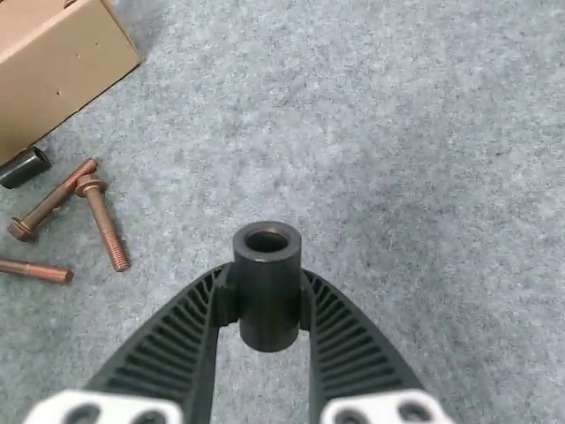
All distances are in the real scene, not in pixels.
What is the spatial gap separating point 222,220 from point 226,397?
0.110 meters

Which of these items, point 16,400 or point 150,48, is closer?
point 16,400

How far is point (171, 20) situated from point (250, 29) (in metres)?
0.075

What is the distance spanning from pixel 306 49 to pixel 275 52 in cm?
2.5

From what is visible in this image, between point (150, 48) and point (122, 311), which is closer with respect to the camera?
point (122, 311)

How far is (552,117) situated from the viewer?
264 millimetres

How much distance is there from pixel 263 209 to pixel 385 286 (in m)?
0.094

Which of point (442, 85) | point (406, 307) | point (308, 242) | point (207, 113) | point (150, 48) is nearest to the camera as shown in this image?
point (406, 307)

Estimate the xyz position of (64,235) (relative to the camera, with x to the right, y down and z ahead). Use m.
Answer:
(-0.162, 0.016, 0.286)

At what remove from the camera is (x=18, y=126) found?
0.303m

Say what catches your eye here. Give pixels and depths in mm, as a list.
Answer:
- bolts (105, 224): 274 mm

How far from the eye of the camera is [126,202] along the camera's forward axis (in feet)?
0.945

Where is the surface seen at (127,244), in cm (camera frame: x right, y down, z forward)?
(-11.3, 2.2, 27.6)

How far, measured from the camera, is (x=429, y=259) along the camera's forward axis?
0.795 feet

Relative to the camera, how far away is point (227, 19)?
34.0 cm

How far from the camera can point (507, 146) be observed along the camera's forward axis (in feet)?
0.858

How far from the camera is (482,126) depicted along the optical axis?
0.269 m

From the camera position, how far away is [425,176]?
0.860 feet
